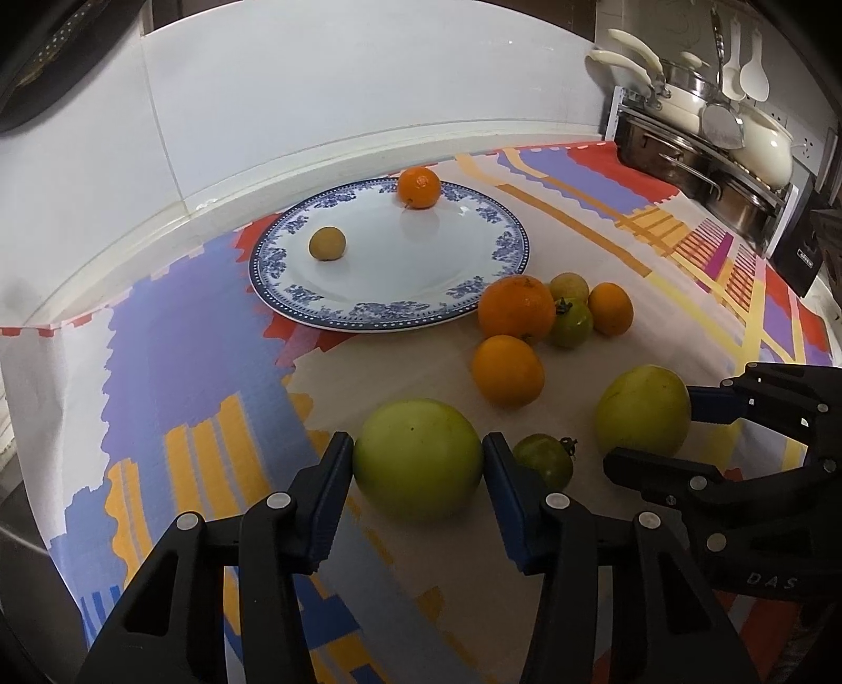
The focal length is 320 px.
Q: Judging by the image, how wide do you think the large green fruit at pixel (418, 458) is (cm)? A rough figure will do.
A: The large green fruit at pixel (418, 458): about 4 centimeters.
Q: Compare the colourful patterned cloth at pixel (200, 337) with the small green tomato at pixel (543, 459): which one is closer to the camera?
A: The small green tomato is closest.
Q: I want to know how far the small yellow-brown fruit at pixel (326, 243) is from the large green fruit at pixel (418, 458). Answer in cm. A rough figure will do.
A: Around 18 centimeters.
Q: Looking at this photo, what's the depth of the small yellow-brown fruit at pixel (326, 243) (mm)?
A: Maybe 221 millimeters.
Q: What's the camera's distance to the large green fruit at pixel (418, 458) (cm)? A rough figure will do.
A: Roughly 10 centimeters from the viewpoint.
